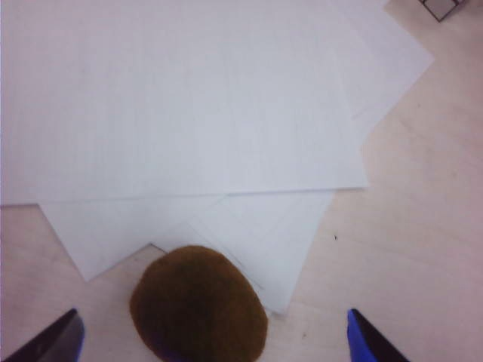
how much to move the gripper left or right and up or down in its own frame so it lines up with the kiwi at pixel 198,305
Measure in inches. Left 0.5 inches; down 1.8 inches.
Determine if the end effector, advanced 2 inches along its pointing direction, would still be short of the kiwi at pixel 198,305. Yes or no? No.
